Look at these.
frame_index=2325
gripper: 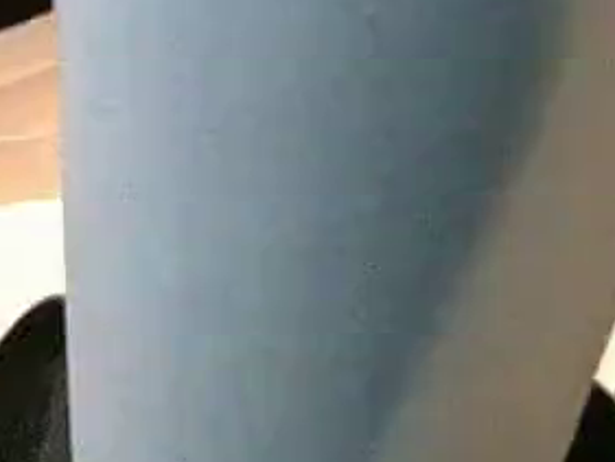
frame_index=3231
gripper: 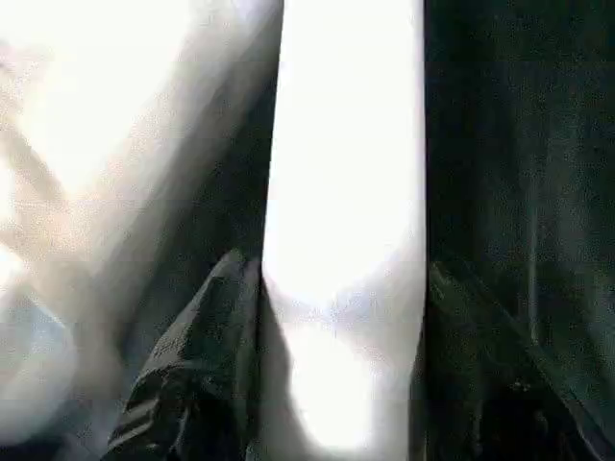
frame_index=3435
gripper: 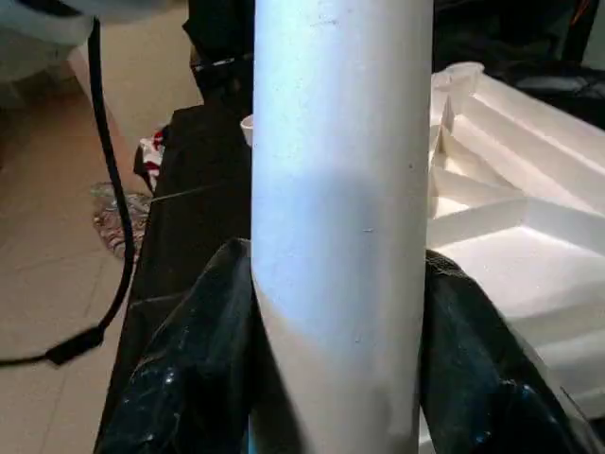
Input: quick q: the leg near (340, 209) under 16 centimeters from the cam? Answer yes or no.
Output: Yes
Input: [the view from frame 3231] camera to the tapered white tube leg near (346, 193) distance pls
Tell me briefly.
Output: About 9.5 centimeters.
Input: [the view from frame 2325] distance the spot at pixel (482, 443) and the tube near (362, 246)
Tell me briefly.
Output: They're about 1.9 centimeters apart.
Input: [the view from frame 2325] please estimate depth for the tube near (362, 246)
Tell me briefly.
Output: I'd say 5.2 centimeters.
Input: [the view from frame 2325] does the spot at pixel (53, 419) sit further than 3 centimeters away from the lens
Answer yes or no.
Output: Yes
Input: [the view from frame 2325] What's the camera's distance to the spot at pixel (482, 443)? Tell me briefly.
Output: Roughly 6.1 centimeters from the viewpoint.
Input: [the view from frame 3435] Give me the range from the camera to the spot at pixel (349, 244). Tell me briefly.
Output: Its depth is about 7.4 centimeters.
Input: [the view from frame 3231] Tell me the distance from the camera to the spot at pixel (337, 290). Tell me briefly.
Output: It's roughly 8.7 centimeters from the lens.
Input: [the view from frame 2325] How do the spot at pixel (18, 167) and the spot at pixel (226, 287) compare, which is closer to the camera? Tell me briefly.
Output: That's the spot at pixel (226, 287).
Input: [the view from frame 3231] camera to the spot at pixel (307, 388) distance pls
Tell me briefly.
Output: Approximately 8.3 centimeters.
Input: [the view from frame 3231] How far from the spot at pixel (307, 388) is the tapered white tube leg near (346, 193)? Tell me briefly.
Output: I get 4.7 centimeters.
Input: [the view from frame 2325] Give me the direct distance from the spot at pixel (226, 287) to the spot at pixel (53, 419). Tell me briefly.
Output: My estimate is 2.7 centimeters.
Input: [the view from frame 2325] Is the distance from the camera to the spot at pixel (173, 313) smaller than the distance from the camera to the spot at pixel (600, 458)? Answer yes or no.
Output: Yes
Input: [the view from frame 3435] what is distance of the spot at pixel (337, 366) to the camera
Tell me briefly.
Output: Its depth is about 7.5 centimeters.
